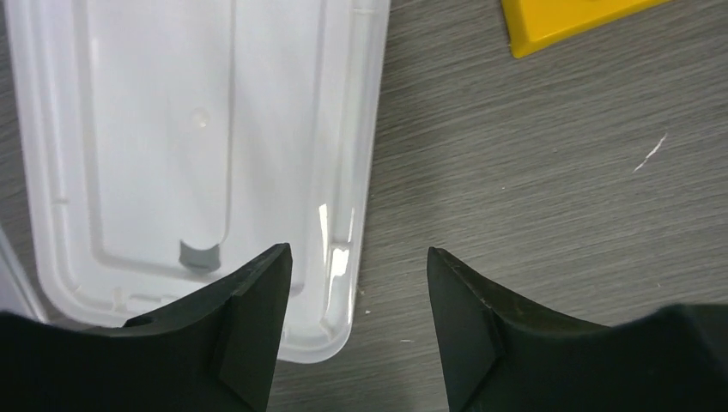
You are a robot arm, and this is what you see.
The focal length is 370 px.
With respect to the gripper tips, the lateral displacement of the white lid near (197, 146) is 3.9 inches left.
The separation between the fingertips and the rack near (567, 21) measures 6.0 inches.
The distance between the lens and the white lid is 9.1 inches.
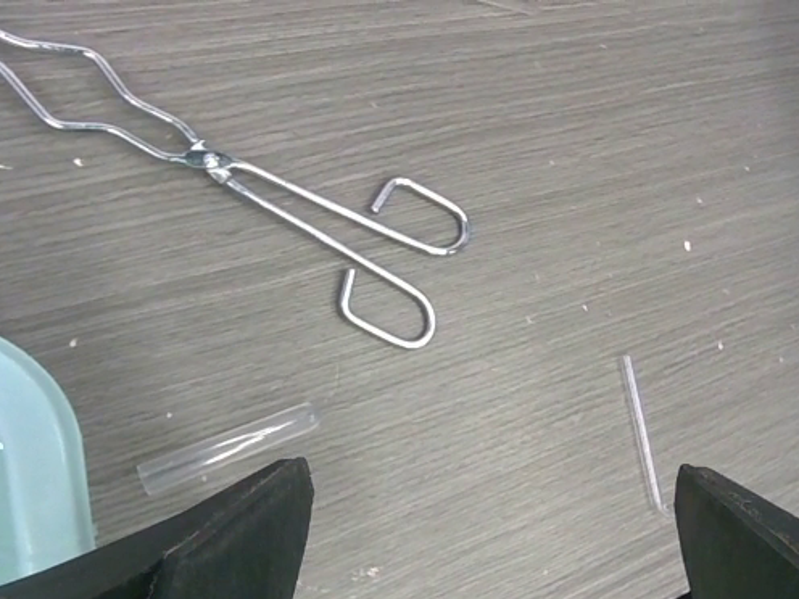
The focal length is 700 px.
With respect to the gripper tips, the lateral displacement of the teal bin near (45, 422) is 3.7 inches left.
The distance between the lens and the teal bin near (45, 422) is 5.8 inches.
